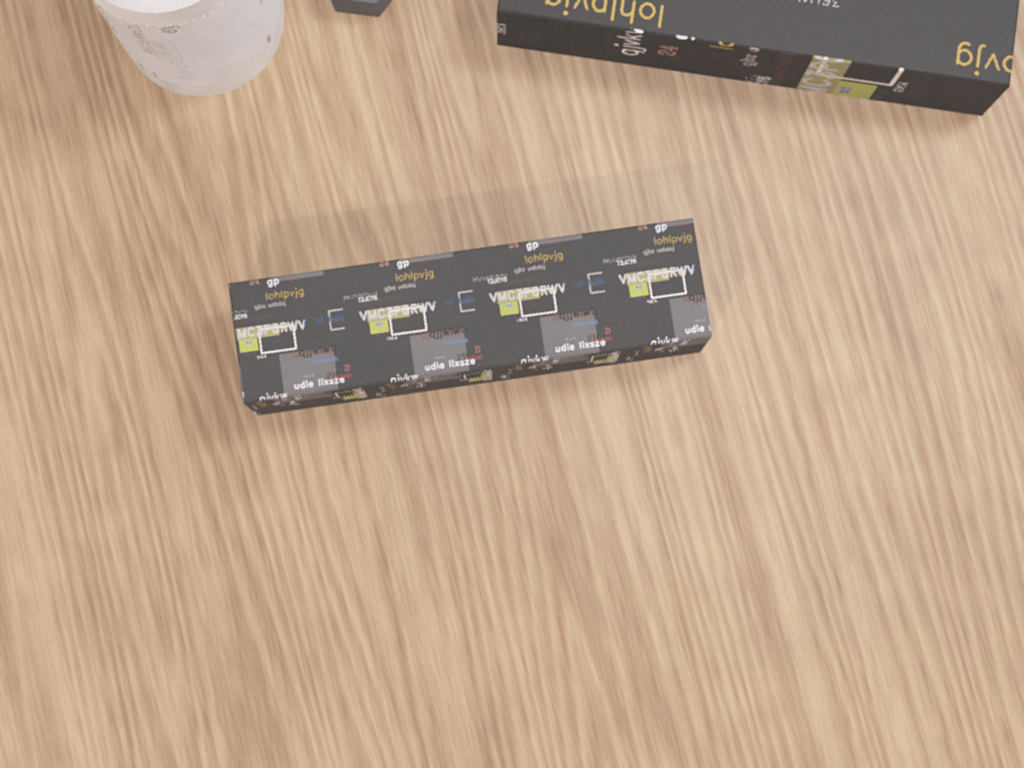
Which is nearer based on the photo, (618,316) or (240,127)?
(618,316)

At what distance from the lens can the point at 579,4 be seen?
686 millimetres

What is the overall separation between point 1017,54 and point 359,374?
30.7 centimetres

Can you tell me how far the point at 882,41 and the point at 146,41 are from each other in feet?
0.94

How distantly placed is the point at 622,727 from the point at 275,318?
21.1 centimetres

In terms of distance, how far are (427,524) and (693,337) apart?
0.13 meters

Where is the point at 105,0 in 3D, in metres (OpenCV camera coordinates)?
(-0.146, -0.138, 0.625)

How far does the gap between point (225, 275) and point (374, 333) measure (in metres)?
0.08

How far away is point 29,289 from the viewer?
0.71m

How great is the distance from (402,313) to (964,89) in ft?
0.79

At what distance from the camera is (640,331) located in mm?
668

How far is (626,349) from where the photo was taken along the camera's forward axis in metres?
0.67

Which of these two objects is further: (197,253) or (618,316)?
(197,253)

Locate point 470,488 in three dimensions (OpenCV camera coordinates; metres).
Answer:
(-0.017, 0.042, 0.702)

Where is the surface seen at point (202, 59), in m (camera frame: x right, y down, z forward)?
(-0.121, -0.127, 0.679)

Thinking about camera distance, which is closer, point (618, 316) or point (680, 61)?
point (618, 316)

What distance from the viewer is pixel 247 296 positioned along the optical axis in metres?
0.67

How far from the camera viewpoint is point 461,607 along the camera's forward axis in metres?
0.70

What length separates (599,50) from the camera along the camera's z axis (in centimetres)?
71.4

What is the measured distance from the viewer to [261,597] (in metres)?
0.70

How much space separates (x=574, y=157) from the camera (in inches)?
28.39
